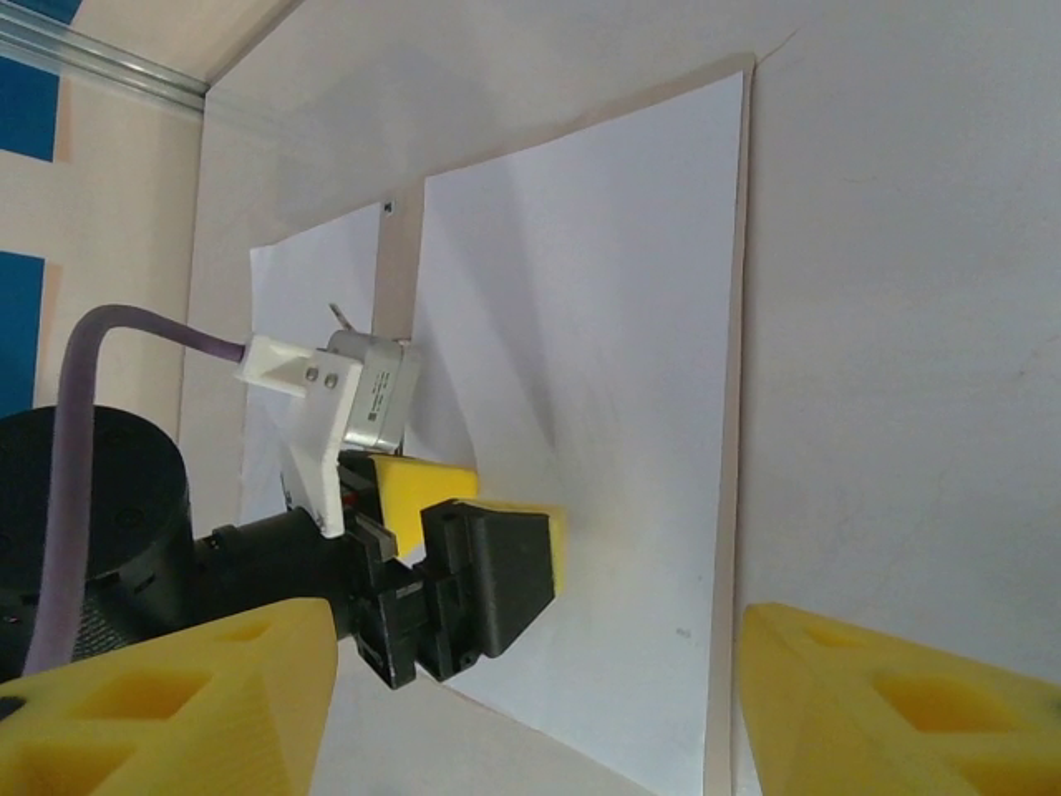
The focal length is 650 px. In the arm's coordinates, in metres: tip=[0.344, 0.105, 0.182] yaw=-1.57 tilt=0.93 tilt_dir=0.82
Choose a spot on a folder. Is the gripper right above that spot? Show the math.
Folder: at (400, 267)
Spot straight below the gripper: (892, 545)
Gap right in the picture ≈ -0.287 m
Gap up in the picture ≈ 0.157 m
Picture right, in the arm's axes = (cos(yaw), sin(yaw)) = (cos(-1.57), sin(-1.57)) = (0.001, -1.000)
Picture up, in the arm's axes = (-sin(yaw), cos(yaw)) = (1.000, 0.001)
Move = gap right · picture right + gap up · picture up = -0.287 · (0.001, -1.000) + 0.157 · (1.000, 0.001) = (0.157, 0.287) m
Target = tip + move = (0.344, 0.105) + (0.157, 0.287) = (0.501, 0.392) m
Distance to move = √(0.157² + 0.287²) = 0.327 m
Lined up (within 0.02 m)? 0.327 ≥ 0.02, so no
